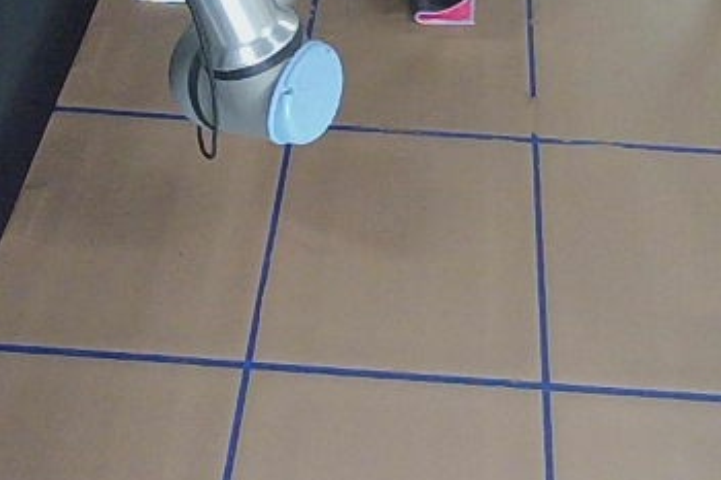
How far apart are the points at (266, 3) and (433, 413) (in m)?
0.56
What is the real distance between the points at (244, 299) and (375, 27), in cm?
56.0
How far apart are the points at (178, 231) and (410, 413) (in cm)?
43.5
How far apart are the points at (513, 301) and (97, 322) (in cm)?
58.1
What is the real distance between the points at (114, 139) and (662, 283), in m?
0.88
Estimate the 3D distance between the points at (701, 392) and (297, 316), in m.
0.55
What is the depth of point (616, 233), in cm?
113.6
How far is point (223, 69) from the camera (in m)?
0.80
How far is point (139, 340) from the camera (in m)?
1.04
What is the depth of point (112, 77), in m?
1.30
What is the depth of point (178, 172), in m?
1.20
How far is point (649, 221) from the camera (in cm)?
114.9
